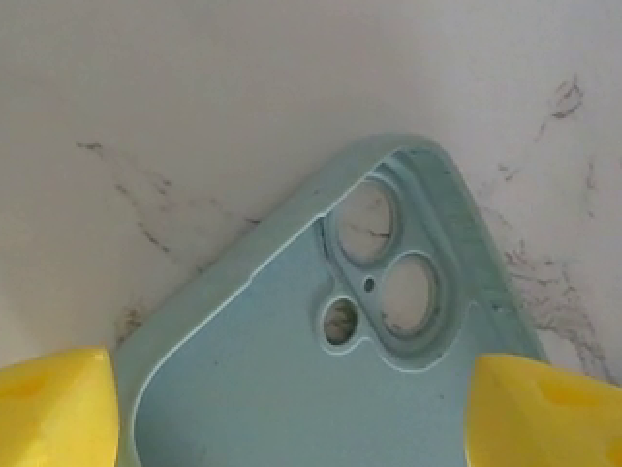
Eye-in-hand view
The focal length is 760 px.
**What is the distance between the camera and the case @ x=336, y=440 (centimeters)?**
I'd say 13.4 cm.

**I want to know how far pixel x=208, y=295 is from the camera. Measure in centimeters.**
Estimated at 11.2 cm.

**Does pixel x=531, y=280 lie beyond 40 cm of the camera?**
No.

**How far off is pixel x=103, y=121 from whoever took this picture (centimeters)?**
10.7 cm, roughly.

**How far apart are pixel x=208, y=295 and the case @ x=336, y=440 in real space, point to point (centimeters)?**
Straight line: 3.9 cm.

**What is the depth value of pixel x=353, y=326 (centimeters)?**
13.5 cm from the camera.

